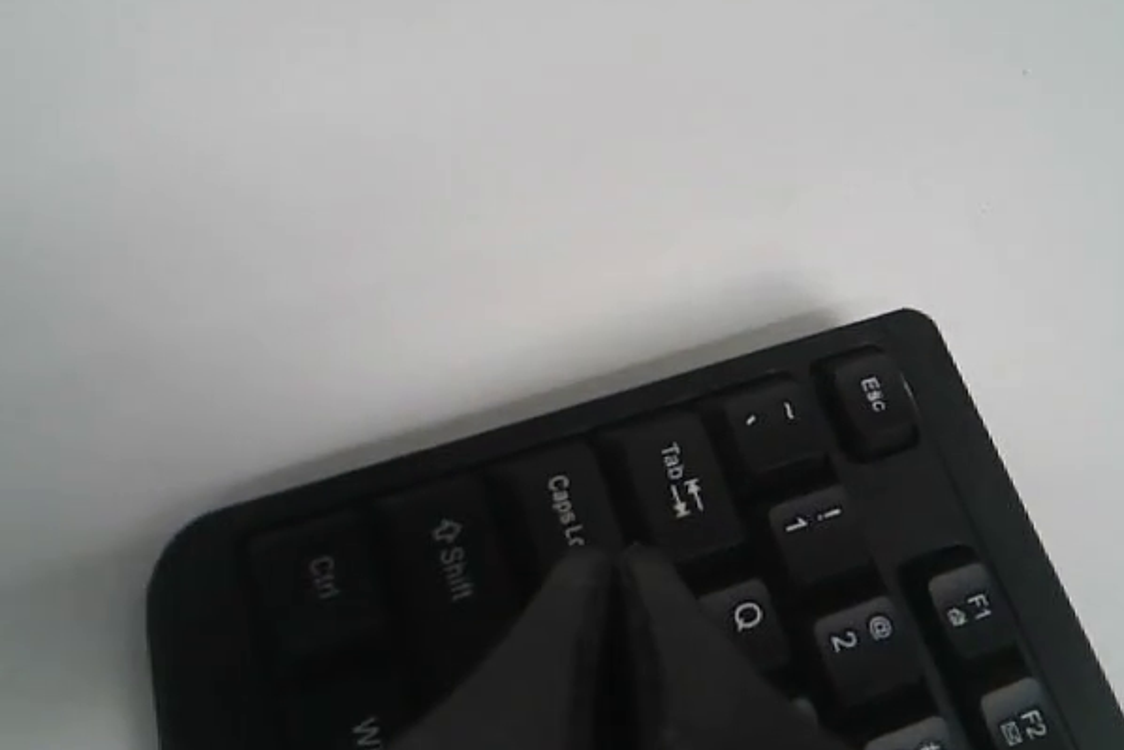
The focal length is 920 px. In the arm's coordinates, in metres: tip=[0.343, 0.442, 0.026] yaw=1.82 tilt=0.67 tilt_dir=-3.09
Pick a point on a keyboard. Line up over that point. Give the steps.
Keyboard: at (829, 534)
Going straight down, the gripper lands at: (567, 667)
Error right in the picture ≈ 0.040 m
Error up in the picture ≈ 0.022 m
Picture right, in the arm's axes = (cos(yaw), sin(yaw)) = (cos(1.82), sin(1.82)) = (-0.247, 0.969)
Picture up, in the arm's axes = (-sin(yaw), cos(yaw)) = (-0.969, -0.247)
Move = error right × picture right + error up × picture up = 0.040 × (-0.247, 0.969) + 0.022 × (-0.969, -0.247) = (-0.031, 0.033) m
New position = tip + move = (0.343, 0.442) + (-0.031, 0.033) = (0.312, 0.475) m
Distance to move = √((-0.031)² + 0.033²) = 0.045 m
Lined up to begin with (within 0.02 m)? 0.045 ≥ 0.02, so no
